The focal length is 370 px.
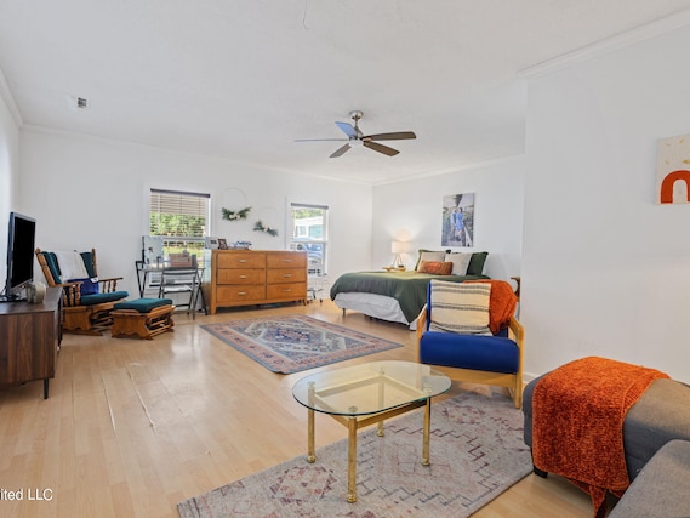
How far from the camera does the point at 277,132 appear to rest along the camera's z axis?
4.66 metres

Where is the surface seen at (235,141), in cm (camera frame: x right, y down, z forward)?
(-150, -161, 507)

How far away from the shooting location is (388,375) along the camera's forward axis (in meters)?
2.13

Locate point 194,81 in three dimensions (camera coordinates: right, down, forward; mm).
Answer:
(-1322, -1554, 3245)

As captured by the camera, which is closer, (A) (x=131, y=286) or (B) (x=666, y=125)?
(B) (x=666, y=125)

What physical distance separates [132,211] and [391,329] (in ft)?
13.1

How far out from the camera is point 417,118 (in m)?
4.14

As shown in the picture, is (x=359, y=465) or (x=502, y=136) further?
(x=502, y=136)

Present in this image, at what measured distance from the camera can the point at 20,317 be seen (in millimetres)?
2395

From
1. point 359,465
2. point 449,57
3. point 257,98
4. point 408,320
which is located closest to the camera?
point 359,465

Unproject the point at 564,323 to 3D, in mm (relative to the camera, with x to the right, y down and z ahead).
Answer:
(1659, 486, 2881)

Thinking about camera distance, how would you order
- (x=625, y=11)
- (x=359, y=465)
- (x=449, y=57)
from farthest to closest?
(x=449, y=57), (x=625, y=11), (x=359, y=465)

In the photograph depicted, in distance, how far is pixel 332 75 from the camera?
3125 mm

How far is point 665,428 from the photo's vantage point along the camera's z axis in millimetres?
1416

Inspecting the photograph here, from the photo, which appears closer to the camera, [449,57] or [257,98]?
[449,57]

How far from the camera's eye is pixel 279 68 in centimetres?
301

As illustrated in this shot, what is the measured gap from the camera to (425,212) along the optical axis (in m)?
7.07

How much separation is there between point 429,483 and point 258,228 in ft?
17.8

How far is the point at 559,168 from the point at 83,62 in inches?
150

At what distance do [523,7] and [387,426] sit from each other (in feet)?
8.60

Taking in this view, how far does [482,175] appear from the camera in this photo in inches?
246

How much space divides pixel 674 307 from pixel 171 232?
5.83 metres

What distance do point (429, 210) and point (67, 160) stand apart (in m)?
5.67
